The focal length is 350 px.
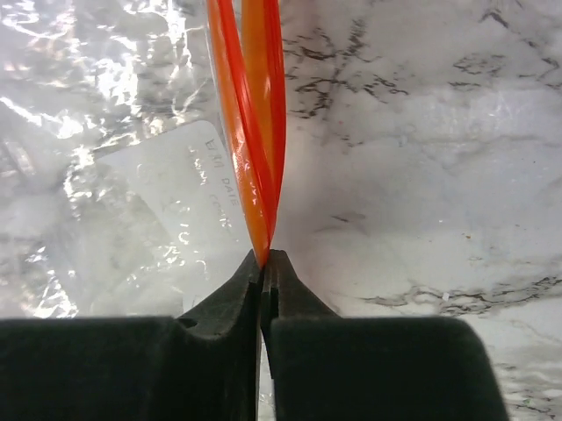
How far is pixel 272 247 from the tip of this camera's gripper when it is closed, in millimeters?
21

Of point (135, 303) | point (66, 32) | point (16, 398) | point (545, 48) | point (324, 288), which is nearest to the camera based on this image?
point (16, 398)

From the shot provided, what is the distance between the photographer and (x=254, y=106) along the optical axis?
11.0cm

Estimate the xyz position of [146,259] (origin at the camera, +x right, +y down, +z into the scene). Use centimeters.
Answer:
(-8.0, 2.7, 20.1)

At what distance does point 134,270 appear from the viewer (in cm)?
21.0

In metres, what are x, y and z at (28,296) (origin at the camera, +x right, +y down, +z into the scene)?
(-0.195, 0.065, 0.262)

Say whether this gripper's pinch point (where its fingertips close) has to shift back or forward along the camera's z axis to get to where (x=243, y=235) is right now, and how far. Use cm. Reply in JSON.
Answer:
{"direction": "forward", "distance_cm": 2.2}

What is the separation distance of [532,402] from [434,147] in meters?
0.158

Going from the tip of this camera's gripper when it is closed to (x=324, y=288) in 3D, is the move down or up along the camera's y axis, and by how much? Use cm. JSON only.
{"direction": "down", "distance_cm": 2.1}

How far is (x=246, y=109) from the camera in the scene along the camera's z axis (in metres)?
0.107

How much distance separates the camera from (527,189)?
0.124m

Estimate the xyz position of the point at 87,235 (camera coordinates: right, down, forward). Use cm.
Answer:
(-11.6, 1.4, 20.4)

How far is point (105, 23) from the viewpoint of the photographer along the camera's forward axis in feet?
0.432

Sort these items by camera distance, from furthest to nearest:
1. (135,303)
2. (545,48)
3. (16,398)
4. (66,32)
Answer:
(135,303) > (66,32) > (545,48) > (16,398)

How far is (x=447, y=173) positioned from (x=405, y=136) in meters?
0.022

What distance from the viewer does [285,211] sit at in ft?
0.515

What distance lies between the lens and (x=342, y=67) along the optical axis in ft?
0.389

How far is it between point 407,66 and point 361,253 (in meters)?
0.081

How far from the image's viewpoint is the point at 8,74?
6.14 inches

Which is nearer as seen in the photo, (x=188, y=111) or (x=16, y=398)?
(x=16, y=398)

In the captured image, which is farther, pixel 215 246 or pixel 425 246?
pixel 215 246

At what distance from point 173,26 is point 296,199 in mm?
82

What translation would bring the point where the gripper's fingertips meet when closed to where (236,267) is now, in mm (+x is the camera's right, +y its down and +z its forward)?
(-18, 11, 36)

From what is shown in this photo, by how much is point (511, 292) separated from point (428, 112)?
9.1 cm

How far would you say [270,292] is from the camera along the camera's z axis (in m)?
0.095

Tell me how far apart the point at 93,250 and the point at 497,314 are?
0.728ft
